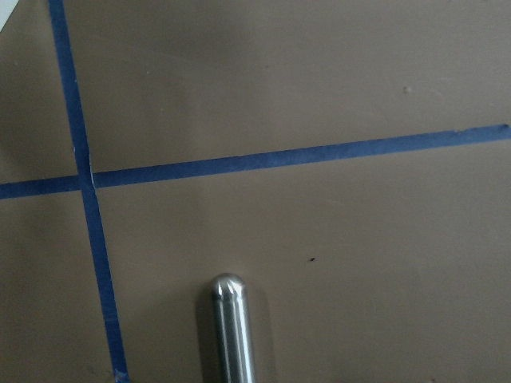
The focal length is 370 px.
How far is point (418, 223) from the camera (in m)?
0.236
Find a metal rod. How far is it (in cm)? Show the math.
Pixel: (230, 327)
Endpoints: (216, 330), (249, 327)
Size in the image = √((249 - 216)² + (330 - 327)²) = 33 px
True size ≈ 2.1 cm
Depth = focal length · true size / size in the image = 370 · 2.1 / 33 = 23.5 cm
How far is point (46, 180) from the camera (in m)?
0.238
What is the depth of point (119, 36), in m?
0.229
